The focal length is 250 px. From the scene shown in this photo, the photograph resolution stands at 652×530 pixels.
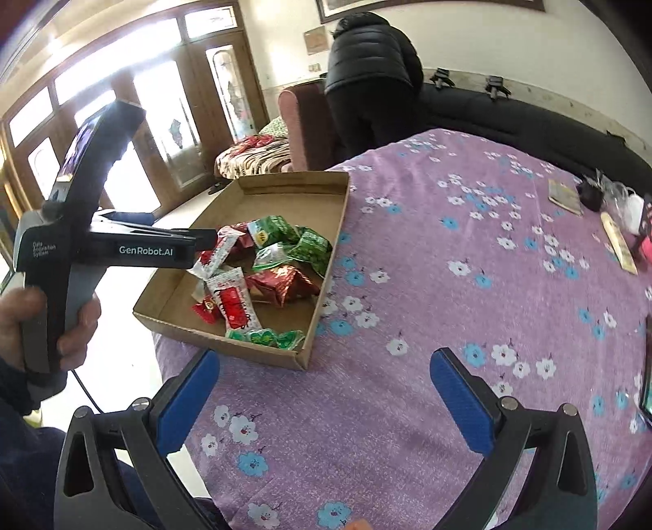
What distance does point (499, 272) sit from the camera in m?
0.234

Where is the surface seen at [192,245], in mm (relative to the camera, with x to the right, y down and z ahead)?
(-82, -19, 138)

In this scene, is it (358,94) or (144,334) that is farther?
(144,334)

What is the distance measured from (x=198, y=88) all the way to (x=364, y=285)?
3.259 m

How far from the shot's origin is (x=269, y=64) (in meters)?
2.217

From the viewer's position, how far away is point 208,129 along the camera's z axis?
2.450 metres

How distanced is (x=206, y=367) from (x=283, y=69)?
3237 millimetres

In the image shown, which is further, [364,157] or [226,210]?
[364,157]

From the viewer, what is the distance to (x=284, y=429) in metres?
0.165

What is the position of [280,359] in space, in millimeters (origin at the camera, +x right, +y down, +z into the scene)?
(-34, 64, 182)

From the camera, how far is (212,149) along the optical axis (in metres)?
2.636

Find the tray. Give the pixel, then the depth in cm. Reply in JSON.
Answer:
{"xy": [294, 177], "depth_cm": 38.8}

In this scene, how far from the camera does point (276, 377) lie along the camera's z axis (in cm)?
19.8

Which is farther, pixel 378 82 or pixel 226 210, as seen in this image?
pixel 378 82

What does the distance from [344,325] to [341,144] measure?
1416mm

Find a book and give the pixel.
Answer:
(564, 198)

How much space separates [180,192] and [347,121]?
2.552 meters

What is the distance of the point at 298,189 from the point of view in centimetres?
40.1

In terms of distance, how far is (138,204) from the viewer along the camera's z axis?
2.296 m
